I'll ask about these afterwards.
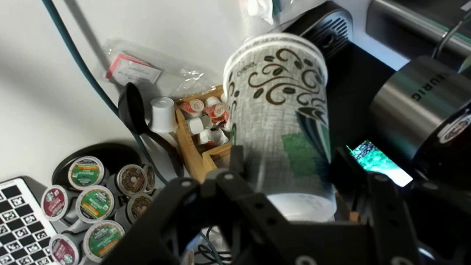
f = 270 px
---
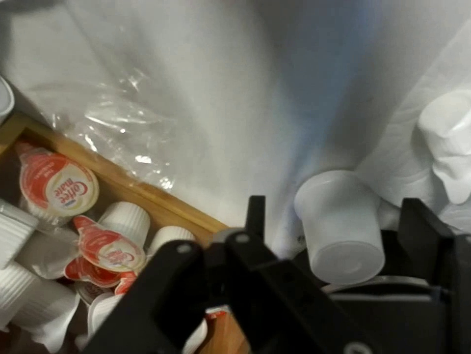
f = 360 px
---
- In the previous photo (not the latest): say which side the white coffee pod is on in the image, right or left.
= left
